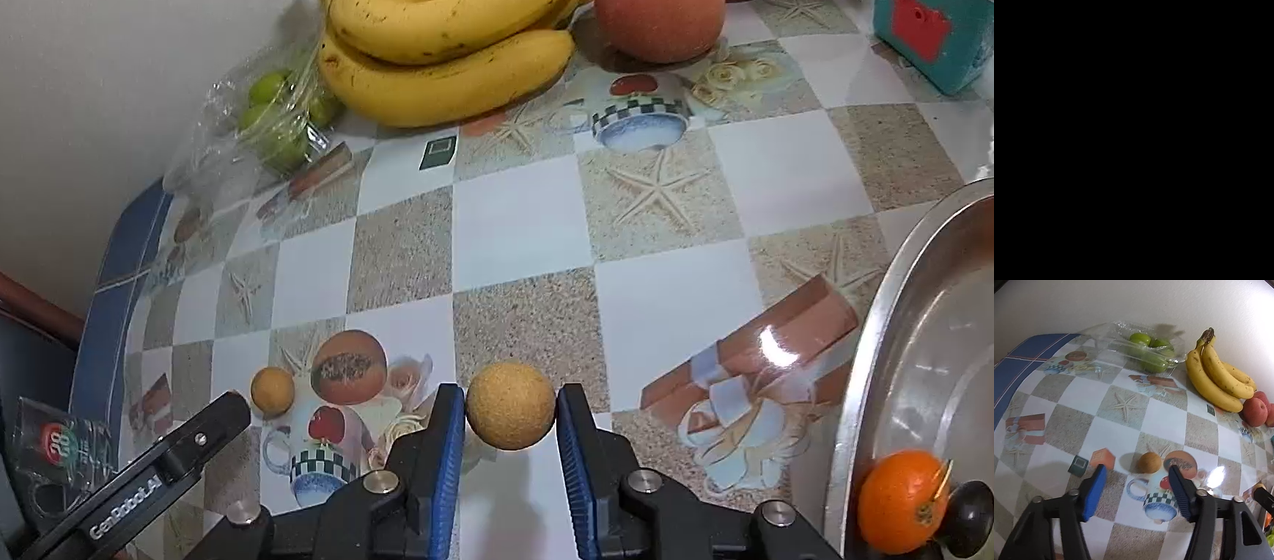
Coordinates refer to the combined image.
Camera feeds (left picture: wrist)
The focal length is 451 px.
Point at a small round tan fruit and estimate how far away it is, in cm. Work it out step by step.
Pixel: (509, 405)
Edges: (510, 360), (510, 451)
Size in the image = 451 - 360 = 91 px
Physical size ≈ 2.5 cm
Depth = focal length × physical size / size in the image = 451 × 2.5 / 91 = 12.4 cm
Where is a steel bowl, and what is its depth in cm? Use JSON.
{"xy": [867, 365], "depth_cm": 10.6}
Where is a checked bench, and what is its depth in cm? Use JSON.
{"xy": [508, 218], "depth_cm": 21.3}
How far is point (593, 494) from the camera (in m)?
0.077
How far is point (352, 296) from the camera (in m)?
0.234
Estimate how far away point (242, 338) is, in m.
0.262
